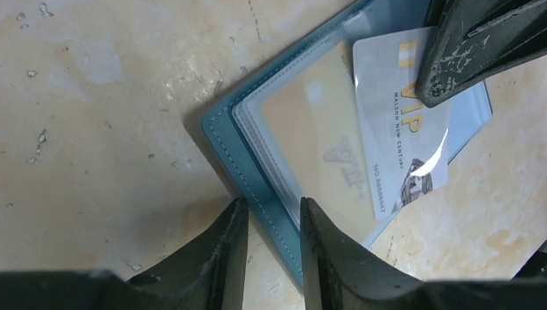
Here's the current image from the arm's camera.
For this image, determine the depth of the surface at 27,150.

11.4 centimeters

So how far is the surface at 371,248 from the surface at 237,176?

9.2 centimeters

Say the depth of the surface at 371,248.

19.7 centimeters

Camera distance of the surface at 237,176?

14.5 centimeters

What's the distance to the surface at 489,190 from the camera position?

24.7 centimeters

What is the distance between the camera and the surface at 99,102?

12.2 centimeters

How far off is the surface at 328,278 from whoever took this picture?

7.7 centimeters

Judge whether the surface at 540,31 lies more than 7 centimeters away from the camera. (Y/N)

Y

